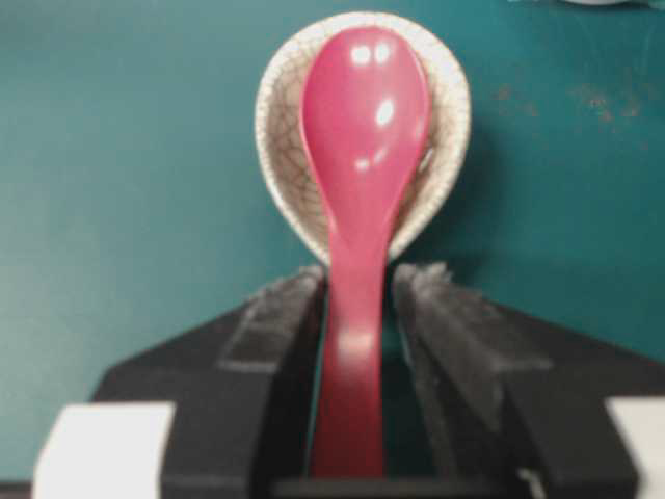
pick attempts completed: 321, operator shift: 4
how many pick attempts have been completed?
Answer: 321 pick attempts have been completed.
Can you tell me which is farther away, the spot at [522, 117] or the spoon at [364, 136]?
Answer: The spot at [522, 117]
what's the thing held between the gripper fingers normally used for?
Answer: it's normally used for scooping up food or soup to eat.
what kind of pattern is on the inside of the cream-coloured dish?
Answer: it has a crackled pattern of thin dark lines.
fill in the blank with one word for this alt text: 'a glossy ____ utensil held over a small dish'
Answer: pink
